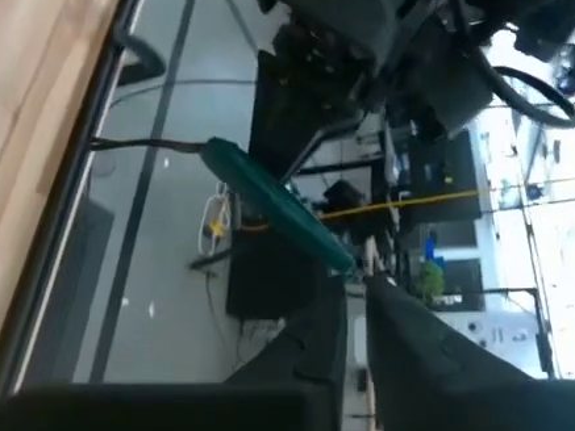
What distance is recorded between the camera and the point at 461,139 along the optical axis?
2723mm

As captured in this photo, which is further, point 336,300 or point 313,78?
point 313,78

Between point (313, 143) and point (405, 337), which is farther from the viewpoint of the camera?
point (313, 143)

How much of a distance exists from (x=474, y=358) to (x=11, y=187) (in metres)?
0.514

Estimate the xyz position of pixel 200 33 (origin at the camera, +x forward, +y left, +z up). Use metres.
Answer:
(2.624, 0.521, 1.103)

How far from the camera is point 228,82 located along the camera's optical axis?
114.03 inches

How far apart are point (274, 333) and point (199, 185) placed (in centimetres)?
124.6

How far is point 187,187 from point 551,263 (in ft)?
12.032

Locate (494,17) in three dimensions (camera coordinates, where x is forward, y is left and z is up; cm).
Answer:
(21.5, -10.8, 10.4)

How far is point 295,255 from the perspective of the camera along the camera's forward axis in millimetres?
2471

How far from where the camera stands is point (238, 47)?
3.101 m

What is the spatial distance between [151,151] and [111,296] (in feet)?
2.342

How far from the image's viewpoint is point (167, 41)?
229.4 cm

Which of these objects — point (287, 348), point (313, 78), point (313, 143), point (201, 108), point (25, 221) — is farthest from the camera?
point (201, 108)

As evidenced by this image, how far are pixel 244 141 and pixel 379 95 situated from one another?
2.855 m

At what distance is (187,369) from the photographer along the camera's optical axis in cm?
214.7

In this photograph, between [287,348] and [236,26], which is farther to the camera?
[236,26]

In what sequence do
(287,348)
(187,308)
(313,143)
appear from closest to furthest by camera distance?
(287,348), (313,143), (187,308)

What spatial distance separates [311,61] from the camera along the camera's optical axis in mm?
206

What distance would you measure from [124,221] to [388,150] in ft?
5.884

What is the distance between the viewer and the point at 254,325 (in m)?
2.855

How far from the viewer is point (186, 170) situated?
2.330 m

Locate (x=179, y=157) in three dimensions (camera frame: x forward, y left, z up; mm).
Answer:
(2278, 561, 306)
